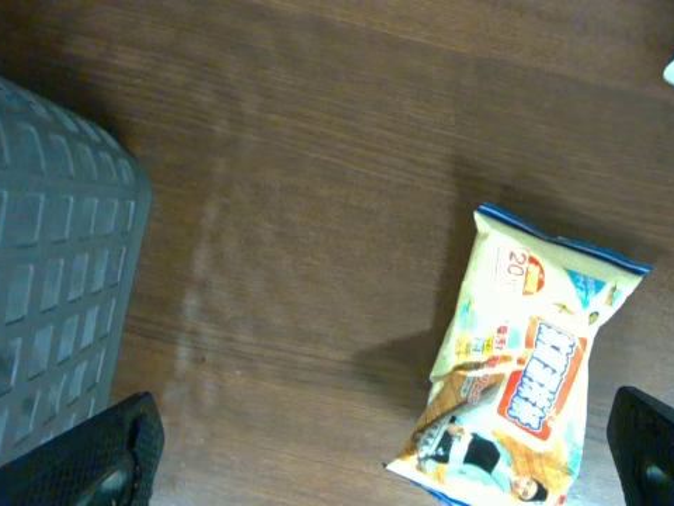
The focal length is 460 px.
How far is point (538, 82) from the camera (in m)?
0.343
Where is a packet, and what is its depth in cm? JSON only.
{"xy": [492, 449], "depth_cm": 31.2}
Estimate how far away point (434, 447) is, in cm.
31.5
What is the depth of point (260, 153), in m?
0.349
